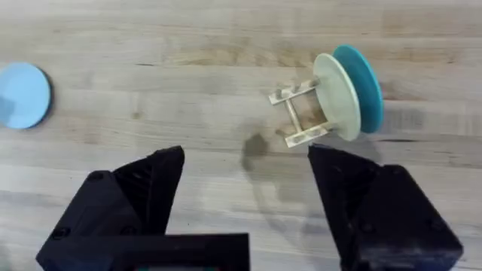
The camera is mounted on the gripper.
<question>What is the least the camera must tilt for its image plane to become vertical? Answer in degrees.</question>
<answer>81</answer>
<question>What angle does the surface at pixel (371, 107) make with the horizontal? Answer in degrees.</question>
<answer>74</answer>
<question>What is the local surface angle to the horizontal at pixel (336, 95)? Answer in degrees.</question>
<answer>83</answer>
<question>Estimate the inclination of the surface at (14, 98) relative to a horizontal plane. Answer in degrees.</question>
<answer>1</answer>
